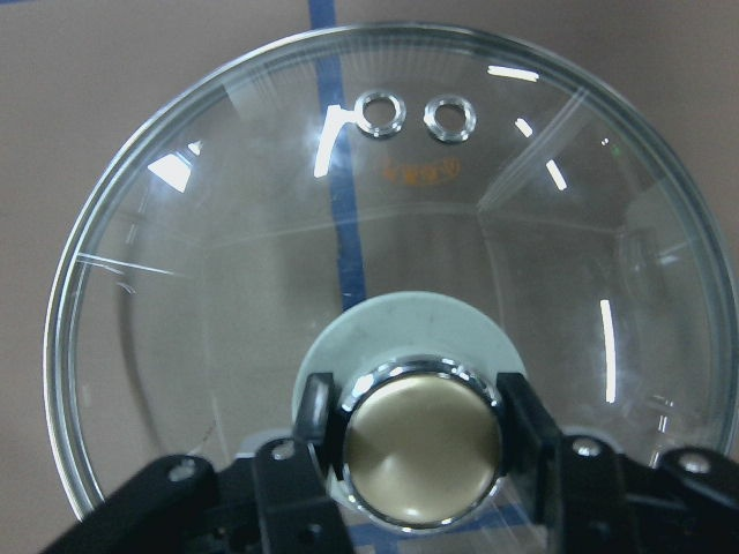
What's the length of the vector from point <601, 245> to the round metal knob at <423, 446>? In meters, please. Just the number.
0.135
Say how far point <358, 109> is from point <589, 425>. In meters, please. Just the number.
0.159
Estimate how far point <239, 24> lies from point <423, 255> in the physical scene. In meters, please. Just the number.
0.118
How far away from the viewer does the round metal knob at <423, 446> sit? In meters, please. Just the number.
0.127
What's farther from the viewpoint: point <422, 481> or point <381, 79>?
point <381, 79>
